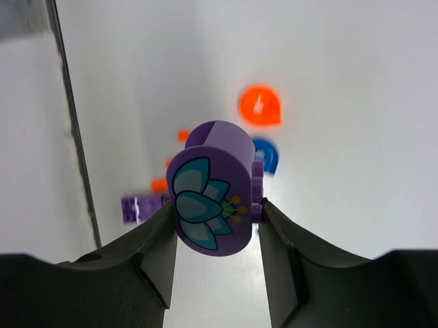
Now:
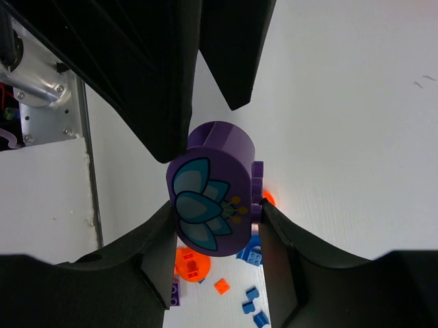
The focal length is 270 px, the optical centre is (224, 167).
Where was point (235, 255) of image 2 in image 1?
hidden
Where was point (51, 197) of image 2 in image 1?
[18, 105]
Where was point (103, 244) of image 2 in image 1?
[84, 158]
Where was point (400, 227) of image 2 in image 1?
[412, 129]
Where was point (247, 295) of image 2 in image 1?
hidden
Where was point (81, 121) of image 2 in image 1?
[47, 12]
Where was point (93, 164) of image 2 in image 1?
[67, 66]
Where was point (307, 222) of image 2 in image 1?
[314, 126]
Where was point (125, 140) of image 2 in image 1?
[104, 36]
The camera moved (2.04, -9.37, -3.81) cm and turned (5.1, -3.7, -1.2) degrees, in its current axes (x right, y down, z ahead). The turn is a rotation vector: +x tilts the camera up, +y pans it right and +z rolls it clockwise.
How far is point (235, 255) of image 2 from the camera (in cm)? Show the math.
Match in image 1: hidden, so can't triangulate
Depth ≈ 36.8 cm
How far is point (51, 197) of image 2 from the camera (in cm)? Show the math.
Match in image 1: (18, 105)
Lens distortion: small
Corrected for the turn = (18, 105) rotated by (-5.1, 3.7, 1.2) degrees = (48, 128)
Parallax in y = 128 - 197 = -69 px
Pixels from centre = 128 - 167 = -39 px
Depth = (focal length · move down - pixels from centre · move ahead) / parallax = (270 · (-9.37) - (-39) · (-3.81)) / (-69) = (-2529.9 - 148.59) / (-69) = -2678.49 / (-69) = 38.8 cm
